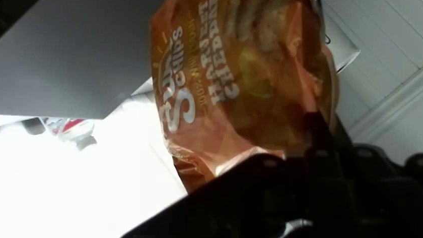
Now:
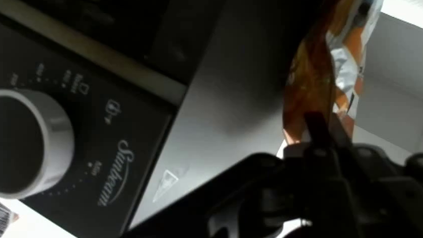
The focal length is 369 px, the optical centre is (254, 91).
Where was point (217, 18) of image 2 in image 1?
[26, 14]
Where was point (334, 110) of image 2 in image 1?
moved
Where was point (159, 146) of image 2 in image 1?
out of view
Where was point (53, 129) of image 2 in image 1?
out of view
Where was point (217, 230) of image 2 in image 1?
on the gripper
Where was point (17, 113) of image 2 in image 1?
out of view
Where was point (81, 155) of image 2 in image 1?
out of view
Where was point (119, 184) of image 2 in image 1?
out of view
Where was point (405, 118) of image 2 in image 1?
hidden
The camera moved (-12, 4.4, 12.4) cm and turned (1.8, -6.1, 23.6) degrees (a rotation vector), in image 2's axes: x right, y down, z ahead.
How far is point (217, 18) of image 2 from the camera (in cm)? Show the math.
Match in image 1: (26, 14)
Lens distortion: small
Corrected for the turn = (26, 14) rotated by (-1.8, 6.1, -23.6) degrees = (68, 114)
Disparity in x = 68 - 217 = -149 px
Pixels from centre = 68 - 254 = -186 px
Depth = (focal length × move right - pixels from centre × move ahead) / disparity = (369 × (-12) - (-186) × 12.4) / (-149) = (-4428 - (-2306.4)) / (-149) = -2121.6 / (-149) = 14.2 cm
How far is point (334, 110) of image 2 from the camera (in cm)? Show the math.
Match in image 1: it moved, so can't triangulate
Estimated depth ≈ 16.7 cm
